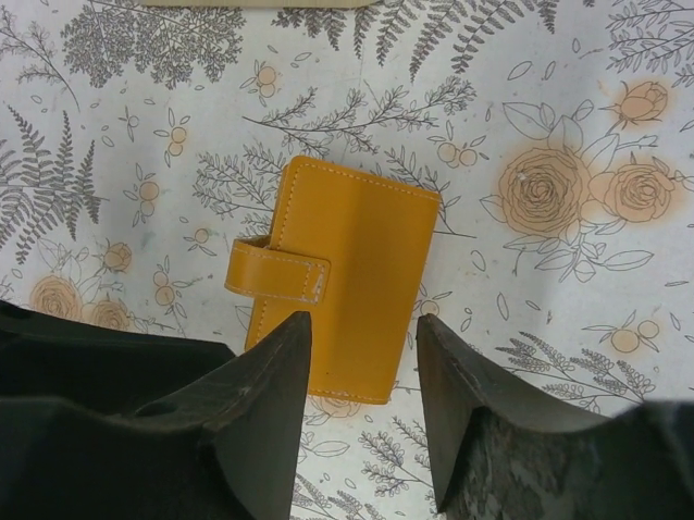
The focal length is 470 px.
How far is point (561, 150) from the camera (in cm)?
21.6
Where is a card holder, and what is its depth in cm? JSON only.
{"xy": [336, 263], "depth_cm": 21.0}
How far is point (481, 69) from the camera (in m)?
0.22
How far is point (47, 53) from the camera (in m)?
0.28
